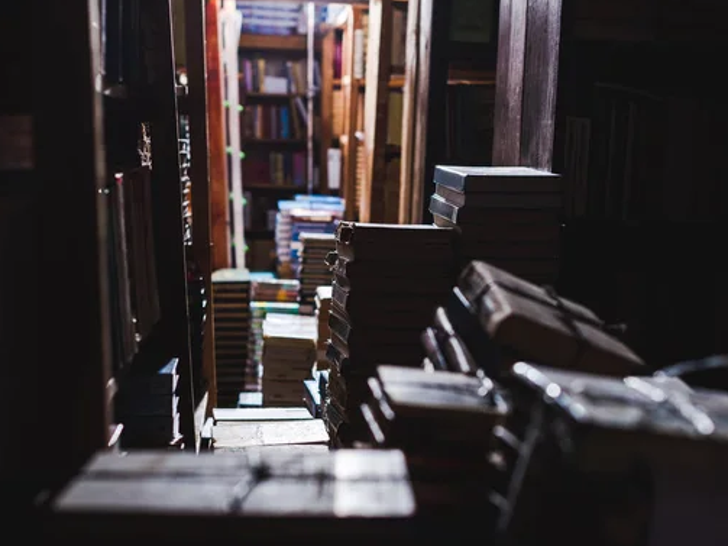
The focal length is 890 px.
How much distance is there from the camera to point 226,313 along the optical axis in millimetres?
7099

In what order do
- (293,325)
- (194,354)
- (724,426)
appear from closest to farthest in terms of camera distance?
(724,426), (194,354), (293,325)

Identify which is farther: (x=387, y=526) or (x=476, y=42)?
(x=476, y=42)

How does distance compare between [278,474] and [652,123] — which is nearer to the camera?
[278,474]

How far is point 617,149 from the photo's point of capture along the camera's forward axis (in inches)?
144

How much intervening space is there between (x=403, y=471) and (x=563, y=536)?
39cm

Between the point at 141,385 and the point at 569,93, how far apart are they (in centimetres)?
202

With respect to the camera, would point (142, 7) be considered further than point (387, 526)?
Yes

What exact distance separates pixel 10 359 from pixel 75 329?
0.15 m

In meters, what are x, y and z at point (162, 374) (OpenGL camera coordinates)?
(-0.76, -0.38, -3.37)

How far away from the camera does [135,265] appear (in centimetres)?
298

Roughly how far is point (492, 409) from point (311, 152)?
815 cm

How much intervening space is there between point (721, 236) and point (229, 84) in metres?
5.54

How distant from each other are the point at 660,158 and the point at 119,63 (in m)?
2.17

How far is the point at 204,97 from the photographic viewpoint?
4.73m

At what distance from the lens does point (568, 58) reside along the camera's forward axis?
11.5ft

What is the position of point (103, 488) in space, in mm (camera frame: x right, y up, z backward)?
(-535, -443, -1825)

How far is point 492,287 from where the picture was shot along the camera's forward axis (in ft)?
7.87

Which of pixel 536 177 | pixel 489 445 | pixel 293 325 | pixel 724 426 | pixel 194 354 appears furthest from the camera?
pixel 293 325

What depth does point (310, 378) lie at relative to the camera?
6199mm

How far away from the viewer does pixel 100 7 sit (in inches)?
110

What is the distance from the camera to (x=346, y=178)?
7.99 m

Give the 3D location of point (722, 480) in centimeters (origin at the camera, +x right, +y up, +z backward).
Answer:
(69, -40, -170)
